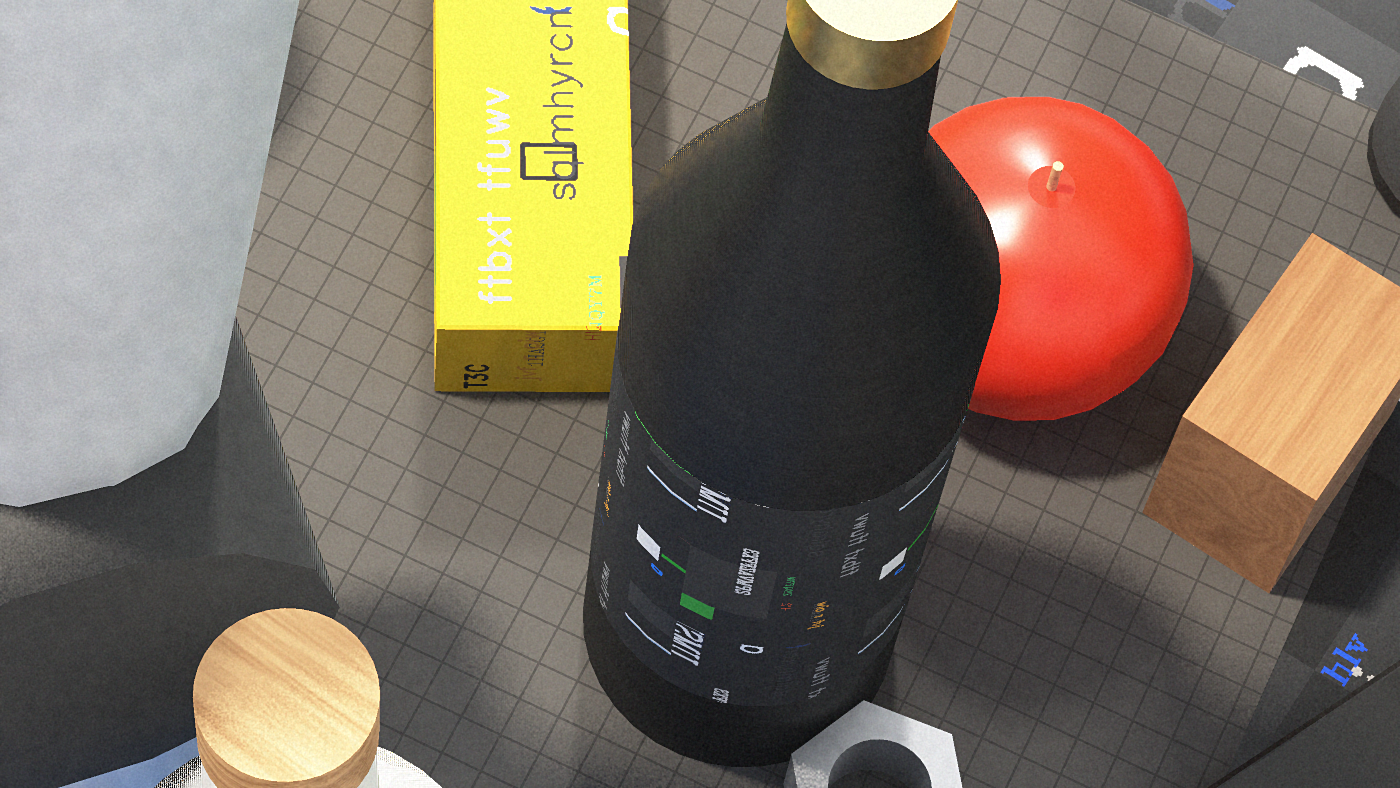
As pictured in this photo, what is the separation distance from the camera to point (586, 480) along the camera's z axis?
3.340 feet

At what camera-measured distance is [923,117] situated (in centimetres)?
76.6

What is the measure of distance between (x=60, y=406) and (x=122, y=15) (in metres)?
0.123

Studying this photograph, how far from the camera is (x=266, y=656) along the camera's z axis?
669 millimetres

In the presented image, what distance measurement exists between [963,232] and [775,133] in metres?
0.058

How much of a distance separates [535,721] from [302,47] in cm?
19.4

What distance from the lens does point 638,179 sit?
1.056 metres

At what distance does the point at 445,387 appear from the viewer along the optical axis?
1.023 metres

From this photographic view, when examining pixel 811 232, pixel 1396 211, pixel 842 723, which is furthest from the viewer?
pixel 1396 211

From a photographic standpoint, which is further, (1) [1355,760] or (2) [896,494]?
(1) [1355,760]

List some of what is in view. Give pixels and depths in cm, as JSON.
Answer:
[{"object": "block", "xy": [1284, 415], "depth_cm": 97.7}]

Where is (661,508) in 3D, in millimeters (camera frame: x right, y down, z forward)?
(-8, 24, 880)

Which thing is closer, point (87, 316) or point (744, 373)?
point (87, 316)

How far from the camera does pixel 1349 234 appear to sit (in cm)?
106.4

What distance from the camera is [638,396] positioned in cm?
85.3

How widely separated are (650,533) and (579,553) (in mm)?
116

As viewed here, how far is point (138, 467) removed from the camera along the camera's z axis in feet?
2.466

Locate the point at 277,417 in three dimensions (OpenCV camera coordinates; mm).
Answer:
(-104, 6, 1019)
